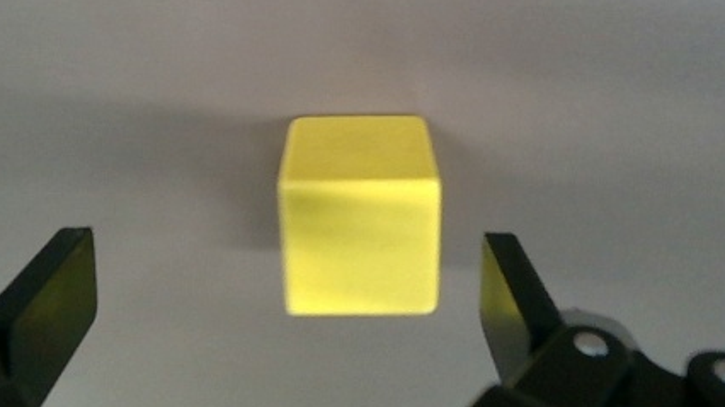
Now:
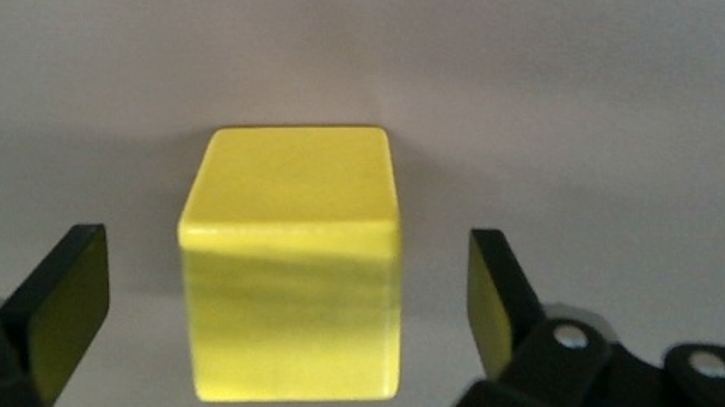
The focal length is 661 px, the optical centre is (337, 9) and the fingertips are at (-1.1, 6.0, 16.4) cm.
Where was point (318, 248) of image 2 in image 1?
[379, 198]
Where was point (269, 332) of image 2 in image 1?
[343, 263]
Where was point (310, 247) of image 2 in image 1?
[374, 197]
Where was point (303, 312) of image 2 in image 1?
[368, 248]
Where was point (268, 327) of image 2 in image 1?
[342, 259]
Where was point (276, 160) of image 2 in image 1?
[342, 138]
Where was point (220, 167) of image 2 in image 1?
[302, 144]
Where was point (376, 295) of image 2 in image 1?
[422, 234]
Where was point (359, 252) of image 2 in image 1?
[409, 201]
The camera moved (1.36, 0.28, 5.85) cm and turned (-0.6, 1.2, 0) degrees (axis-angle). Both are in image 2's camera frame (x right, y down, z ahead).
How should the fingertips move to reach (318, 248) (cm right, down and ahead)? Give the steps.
Match in image 1: (379, 198)
Lens distortion: small
With the camera's turn undone = (379, 198) rotated by (0.6, -1.2, 0) degrees = (365, 190)
Shift in y = 190 - 248 = -58 px
Pixels from centre = 190 - 9 = 181 px
Depth = (focal length * move down - pixels from centre * move ahead) / shift = (661 * 0.28 - 181 * 5.85) / (-58) = (185.08 - 1058.85) / (-58) = -873.77 / (-58) = 15.1 cm
Right of the camera = (x - centre x) * depth / focal length = (318 - 337) * 15.1 / 661 = -0.4 cm
Down from the camera = (y - centre y) * depth / focal length = (248 - 9) * 15.1 / 661 = 5.5 cm
Offset = (right, down, depth) - fingertips = (-0.4, 5.5, 15.1) - (-1.1, 6.0, 16.4) = (0.7, -0.5, -1.3) cm
Between the fingers? yes
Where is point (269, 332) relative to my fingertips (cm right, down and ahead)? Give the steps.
Match in image 1: (343, 263)
Lens distortion: small
With the camera's turn undone = (343, 263) rotated by (0.6, -1.2, 0) degrees = (329, 255)
Shift in y = 255 - 332 = -77 px
Pixels from centre = 255 - 9 = 246 px
Depth = (focal length * move down - pixels from centre * move ahead) / shift = (661 * 0.28 - 246 * 5.85) / (-77) = (185.08 - 1439.1) / (-77) = -1254.02 / (-77) = 16.3 cm
Right of the camera = (x - centre x) * depth / focal length = (269 - 337) * 16.3 / 661 = -1.7 cm
Down from the camera = (y - centre y) * depth / focal length = (332 - 9) * 16.3 / 661 = 8.0 cm
Offset = (right, down, depth) - fingertips = (-1.7, 8.0, 16.3) - (-1.1, 6.0, 16.4) = (-0.6, 2.0, -0.1) cm
Between the fingers? no
